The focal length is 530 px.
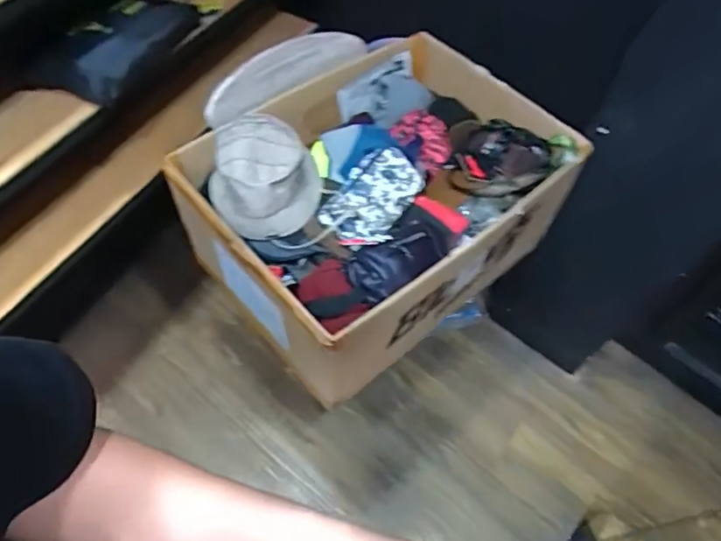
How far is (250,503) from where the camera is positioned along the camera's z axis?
0.346 metres

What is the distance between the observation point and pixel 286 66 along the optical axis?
1.097m

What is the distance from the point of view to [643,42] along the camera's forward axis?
91.7cm

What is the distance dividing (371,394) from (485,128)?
2.742ft

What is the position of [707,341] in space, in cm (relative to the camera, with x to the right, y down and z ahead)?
(89.3, 18.3, 137.0)

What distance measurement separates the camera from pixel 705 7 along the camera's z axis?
813 millimetres

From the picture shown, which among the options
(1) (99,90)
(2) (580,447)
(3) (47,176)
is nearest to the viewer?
(1) (99,90)

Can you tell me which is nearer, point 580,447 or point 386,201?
point 386,201

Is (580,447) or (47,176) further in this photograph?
(580,447)

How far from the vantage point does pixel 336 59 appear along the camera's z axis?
3.838ft

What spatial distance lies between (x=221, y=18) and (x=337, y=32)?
24.8 cm

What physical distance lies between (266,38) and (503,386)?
1.176 meters

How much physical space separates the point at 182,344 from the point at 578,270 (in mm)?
1165

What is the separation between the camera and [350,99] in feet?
4.062

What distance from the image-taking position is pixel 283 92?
3.571ft

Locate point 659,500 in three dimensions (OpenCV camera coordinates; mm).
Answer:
(856, 658, 1526)

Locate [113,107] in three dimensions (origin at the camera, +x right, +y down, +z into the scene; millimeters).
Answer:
(-436, -288, 939)

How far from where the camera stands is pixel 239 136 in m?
0.947

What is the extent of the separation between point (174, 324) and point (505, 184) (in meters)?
1.096

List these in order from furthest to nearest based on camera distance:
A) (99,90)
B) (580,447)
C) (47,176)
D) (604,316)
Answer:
(580,447) > (604,316) > (47,176) > (99,90)

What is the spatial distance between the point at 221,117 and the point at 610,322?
1123 mm

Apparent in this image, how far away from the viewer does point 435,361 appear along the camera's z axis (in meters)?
1.645

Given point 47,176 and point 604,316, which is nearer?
point 47,176
